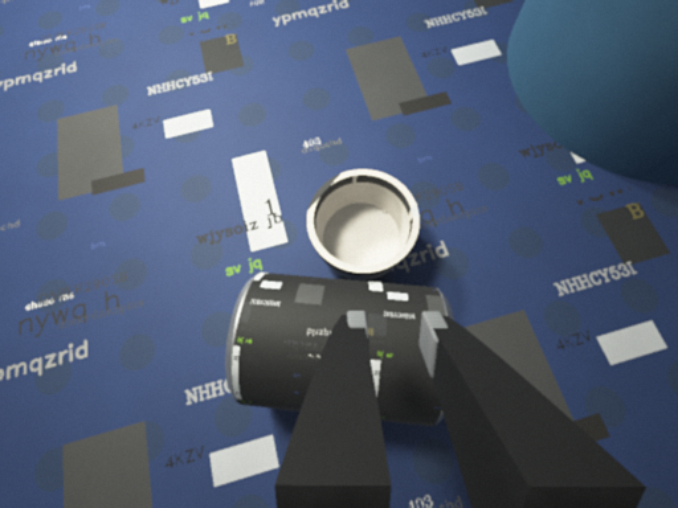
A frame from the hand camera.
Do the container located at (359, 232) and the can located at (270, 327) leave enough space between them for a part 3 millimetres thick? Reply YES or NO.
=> YES
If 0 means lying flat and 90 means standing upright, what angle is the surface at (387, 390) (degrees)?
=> 33
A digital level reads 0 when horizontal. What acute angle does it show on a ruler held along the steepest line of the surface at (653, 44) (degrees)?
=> 89
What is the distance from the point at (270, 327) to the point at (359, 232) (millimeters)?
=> 111
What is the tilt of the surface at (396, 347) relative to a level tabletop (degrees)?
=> 1
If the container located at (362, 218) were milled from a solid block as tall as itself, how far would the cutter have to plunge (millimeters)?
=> 34
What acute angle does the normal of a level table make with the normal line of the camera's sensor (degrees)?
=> 18
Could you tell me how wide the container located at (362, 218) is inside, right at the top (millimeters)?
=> 63
